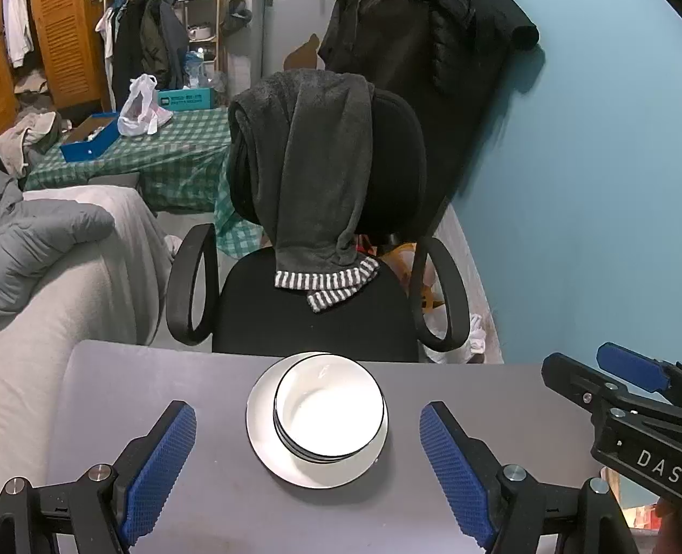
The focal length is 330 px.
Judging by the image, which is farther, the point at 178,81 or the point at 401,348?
the point at 178,81

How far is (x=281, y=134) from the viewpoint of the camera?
2.140 feet

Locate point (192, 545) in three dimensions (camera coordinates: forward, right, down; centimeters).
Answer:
(27.8, -17.8, 33.0)

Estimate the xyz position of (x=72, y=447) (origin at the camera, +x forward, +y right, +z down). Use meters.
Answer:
(0.306, -0.378, 0.232)

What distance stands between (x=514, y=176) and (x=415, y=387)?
71.0 cm

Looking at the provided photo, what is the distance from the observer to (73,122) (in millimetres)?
1537

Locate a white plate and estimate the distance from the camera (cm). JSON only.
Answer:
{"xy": [276, 458], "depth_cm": 34.7}

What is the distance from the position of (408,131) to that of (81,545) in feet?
2.53

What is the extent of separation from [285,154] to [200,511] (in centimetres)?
67.7

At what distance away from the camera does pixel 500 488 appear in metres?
0.07

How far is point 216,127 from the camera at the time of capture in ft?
4.68

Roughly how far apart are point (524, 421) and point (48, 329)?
44.01 inches

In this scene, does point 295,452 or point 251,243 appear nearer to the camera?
point 295,452

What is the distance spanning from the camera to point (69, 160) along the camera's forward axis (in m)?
1.16

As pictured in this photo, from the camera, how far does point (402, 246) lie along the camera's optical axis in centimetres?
112.8

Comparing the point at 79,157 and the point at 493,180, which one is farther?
the point at 79,157

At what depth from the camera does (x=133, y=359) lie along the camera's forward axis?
1.350ft

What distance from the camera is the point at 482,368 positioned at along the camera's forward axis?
1.676 ft
